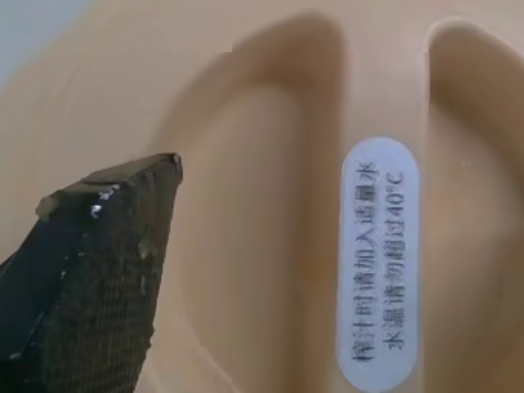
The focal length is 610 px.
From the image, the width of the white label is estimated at 0.5 in.
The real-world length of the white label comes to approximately 1.6 in.
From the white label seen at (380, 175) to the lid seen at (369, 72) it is 0.7 in.
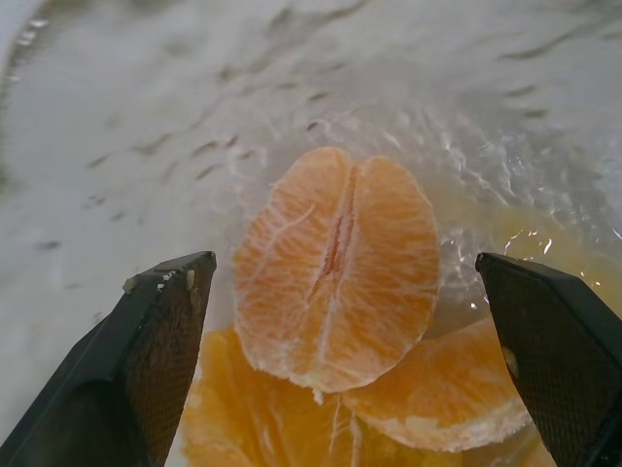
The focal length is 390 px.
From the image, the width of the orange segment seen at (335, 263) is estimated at 2.1 in.
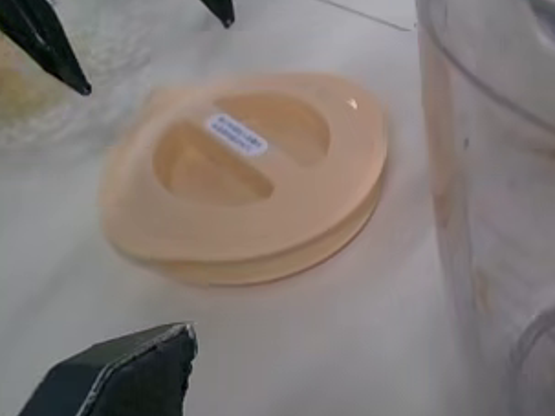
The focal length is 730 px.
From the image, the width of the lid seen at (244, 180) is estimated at 5.0 in.
